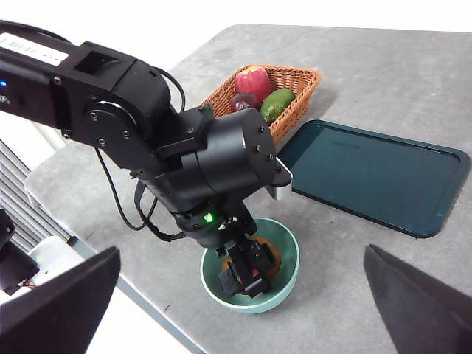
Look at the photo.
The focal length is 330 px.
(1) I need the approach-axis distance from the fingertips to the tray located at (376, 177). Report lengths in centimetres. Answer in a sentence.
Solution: Moving straight along its axis, the tool tip reaches the level of the tray located at (376, 177) after 34.9 cm.
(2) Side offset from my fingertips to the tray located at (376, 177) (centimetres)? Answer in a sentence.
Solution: In the left-right direction, the tray located at (376, 177) is displaced from the claw by 19.6 cm to the right.
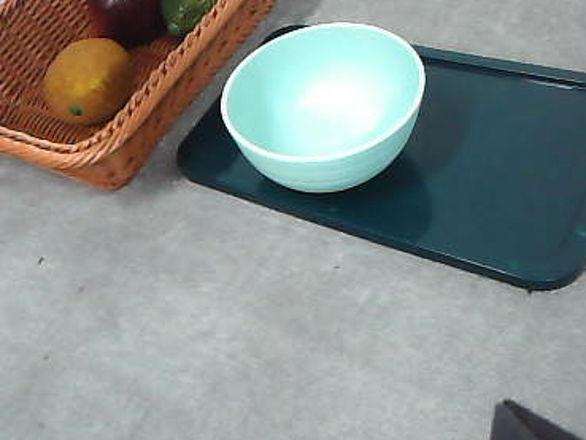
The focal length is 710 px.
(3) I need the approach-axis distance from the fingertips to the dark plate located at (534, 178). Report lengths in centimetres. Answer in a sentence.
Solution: Moving straight along its axis, the tool tip reaches the level of the dark plate located at (534, 178) after 29.7 cm.
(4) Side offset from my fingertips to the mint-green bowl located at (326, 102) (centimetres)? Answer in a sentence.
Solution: In the left-right direction, the mint-green bowl located at (326, 102) is displaced from the claw by 6.4 cm to the right.
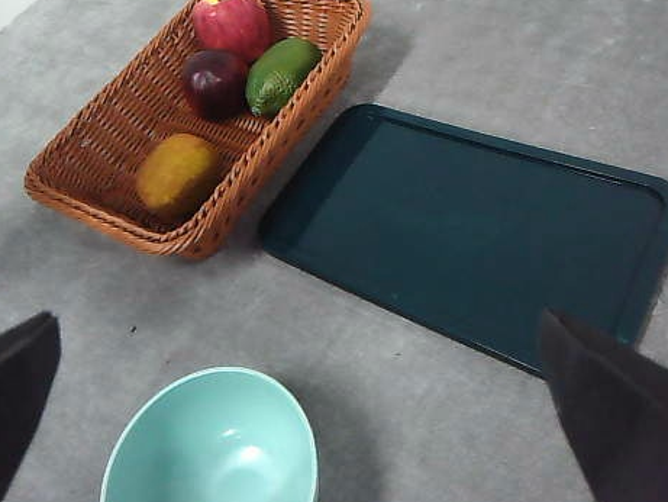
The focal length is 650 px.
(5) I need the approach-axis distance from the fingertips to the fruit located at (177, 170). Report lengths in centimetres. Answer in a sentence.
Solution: Moving straight along its axis, the tool tip reaches the level of the fruit located at (177, 170) after 36.3 cm.
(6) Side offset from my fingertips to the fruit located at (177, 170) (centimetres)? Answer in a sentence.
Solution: In the left-right direction, the fruit located at (177, 170) is displaced from the claw by 9.3 cm to the left.
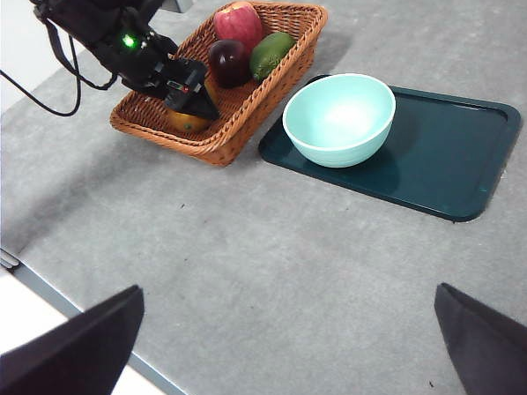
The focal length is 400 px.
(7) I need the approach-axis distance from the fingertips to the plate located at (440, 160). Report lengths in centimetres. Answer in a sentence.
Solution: Moving straight along its axis, the tool tip reaches the level of the plate located at (440, 160) after 30.2 cm.
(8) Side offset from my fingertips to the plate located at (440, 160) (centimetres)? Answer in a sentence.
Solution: In the left-right direction, the plate located at (440, 160) is displaced from the claw by 15.9 cm to the right.
